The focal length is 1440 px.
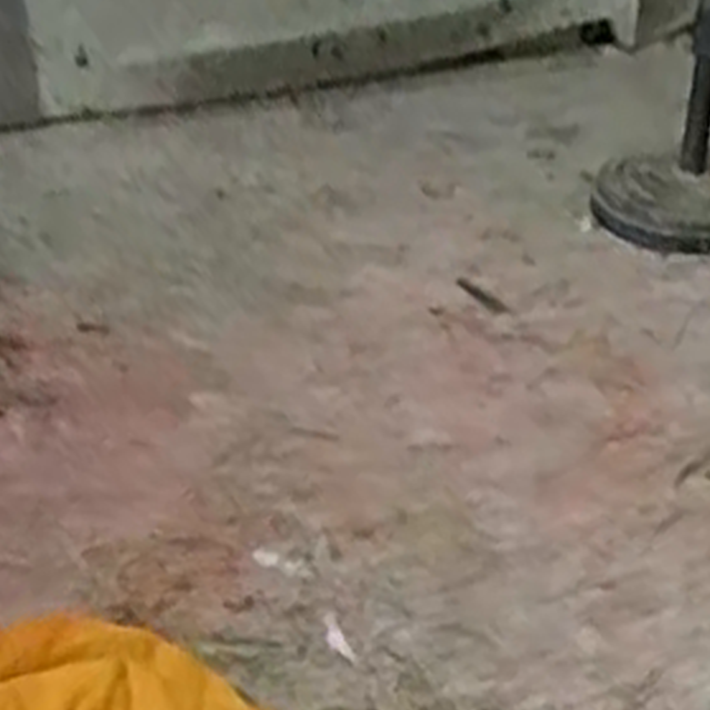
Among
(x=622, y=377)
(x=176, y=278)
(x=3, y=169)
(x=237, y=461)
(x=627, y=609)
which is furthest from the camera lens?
(x=3, y=169)

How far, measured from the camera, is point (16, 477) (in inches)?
24.93

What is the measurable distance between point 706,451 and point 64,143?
493 millimetres

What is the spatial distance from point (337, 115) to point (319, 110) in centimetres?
1.3

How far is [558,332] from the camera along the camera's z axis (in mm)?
747

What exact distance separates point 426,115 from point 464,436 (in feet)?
1.201

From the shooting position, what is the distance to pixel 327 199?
888mm

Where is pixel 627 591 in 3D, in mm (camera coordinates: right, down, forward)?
(110, 96, 576)

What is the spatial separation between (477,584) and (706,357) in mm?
216

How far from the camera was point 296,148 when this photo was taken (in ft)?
3.105

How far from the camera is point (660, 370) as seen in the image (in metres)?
0.718

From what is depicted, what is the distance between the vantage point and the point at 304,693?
0.526m

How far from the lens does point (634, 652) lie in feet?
1.799

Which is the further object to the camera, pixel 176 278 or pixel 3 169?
pixel 3 169

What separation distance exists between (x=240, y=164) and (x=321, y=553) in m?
0.388

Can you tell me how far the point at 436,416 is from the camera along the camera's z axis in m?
0.683

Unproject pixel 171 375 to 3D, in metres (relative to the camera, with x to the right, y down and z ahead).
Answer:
(-0.090, 0.010, 0.715)

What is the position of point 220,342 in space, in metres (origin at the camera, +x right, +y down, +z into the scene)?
(-0.070, -0.006, 0.749)

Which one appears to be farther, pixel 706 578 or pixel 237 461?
pixel 237 461

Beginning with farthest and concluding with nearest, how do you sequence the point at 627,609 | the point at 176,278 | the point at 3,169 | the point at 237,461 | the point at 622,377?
the point at 3,169
the point at 176,278
the point at 622,377
the point at 237,461
the point at 627,609

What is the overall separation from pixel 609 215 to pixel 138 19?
14.13 inches

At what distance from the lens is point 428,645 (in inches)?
21.54

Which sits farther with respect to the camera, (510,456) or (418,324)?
(418,324)
